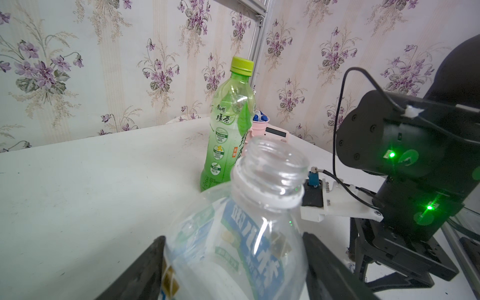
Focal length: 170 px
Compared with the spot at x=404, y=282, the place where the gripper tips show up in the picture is higher.
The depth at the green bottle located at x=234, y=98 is 22 centimeters.
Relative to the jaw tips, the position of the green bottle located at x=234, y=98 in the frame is higher.
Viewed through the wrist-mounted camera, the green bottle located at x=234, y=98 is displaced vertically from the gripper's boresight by 4 centimeters up.
